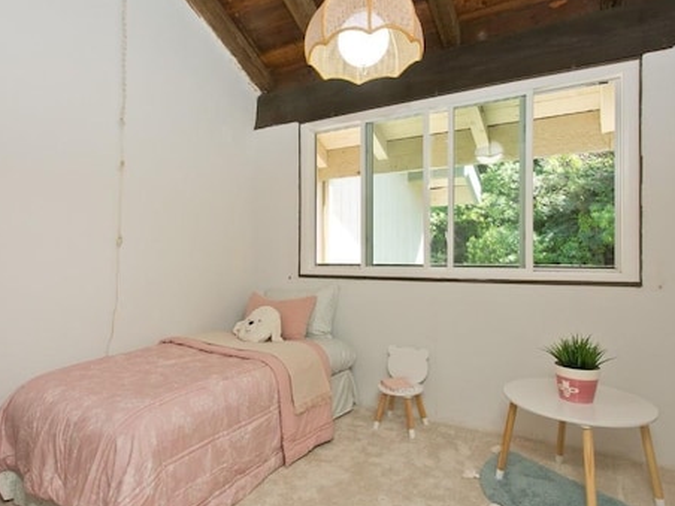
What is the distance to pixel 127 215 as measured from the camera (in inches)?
106

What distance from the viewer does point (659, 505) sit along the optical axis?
203 centimetres

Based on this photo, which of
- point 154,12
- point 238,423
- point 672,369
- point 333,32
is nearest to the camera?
point 333,32

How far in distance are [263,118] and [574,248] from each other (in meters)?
2.58

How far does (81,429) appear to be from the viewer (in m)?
1.63

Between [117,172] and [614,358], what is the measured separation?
311 cm

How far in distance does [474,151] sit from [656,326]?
1.47m

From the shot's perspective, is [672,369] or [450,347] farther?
[450,347]

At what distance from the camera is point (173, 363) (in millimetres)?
2323

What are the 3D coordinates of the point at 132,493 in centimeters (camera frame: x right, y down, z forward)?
(-72, 84, 147)

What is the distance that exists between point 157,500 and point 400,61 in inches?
82.6

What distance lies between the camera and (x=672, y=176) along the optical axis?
245 cm

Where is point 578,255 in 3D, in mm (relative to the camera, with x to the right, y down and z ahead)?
(1444, 19, 2758)

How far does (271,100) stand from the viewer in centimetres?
373

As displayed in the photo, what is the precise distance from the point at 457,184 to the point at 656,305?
1.32 meters

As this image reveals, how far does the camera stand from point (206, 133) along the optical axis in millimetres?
3340

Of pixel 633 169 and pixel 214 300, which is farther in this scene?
pixel 214 300

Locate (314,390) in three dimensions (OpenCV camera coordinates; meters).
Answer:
(-0.15, 0.81, 2.57)

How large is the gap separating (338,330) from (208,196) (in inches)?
57.5

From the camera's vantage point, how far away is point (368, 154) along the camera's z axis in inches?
136

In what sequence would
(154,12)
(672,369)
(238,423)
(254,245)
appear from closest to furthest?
(238,423), (672,369), (154,12), (254,245)

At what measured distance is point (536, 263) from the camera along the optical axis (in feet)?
9.34
